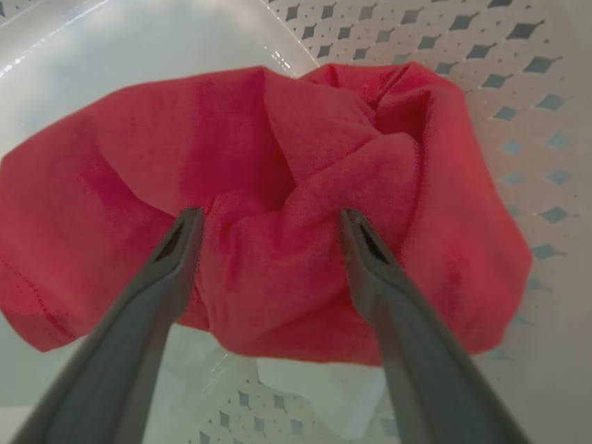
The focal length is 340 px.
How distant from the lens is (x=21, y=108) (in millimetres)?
135

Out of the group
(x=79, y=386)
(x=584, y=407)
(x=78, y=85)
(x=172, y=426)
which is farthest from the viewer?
(x=172, y=426)

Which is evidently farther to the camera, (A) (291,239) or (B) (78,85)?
(B) (78,85)

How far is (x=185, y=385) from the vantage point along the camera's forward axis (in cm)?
17.6

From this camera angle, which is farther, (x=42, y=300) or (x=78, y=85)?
(x=78, y=85)

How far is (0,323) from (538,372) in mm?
209

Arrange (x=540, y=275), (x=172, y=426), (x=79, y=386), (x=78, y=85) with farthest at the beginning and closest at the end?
(x=172, y=426) → (x=78, y=85) → (x=540, y=275) → (x=79, y=386)

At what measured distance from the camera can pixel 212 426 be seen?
6.81 inches

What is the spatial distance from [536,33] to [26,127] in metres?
0.201

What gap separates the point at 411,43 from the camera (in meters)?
0.142

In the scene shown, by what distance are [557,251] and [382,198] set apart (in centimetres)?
6.8

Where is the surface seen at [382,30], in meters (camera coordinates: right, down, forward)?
(0.037, -0.083, 0.145)

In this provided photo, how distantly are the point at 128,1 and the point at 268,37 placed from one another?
2.86 inches

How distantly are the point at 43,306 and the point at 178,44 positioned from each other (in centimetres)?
13.9

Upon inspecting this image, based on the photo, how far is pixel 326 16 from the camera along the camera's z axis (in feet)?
0.508

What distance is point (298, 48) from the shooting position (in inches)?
6.99

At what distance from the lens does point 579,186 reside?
12.3cm

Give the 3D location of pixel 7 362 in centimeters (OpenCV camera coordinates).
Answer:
(-13.1, 6.5, 14.3)

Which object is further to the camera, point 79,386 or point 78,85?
point 78,85

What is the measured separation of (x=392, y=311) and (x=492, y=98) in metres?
0.105

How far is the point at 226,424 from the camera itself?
17.0 centimetres

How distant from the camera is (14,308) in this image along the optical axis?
4.81 inches

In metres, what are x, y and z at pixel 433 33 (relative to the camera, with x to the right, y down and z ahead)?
(0.054, -0.074, 0.133)
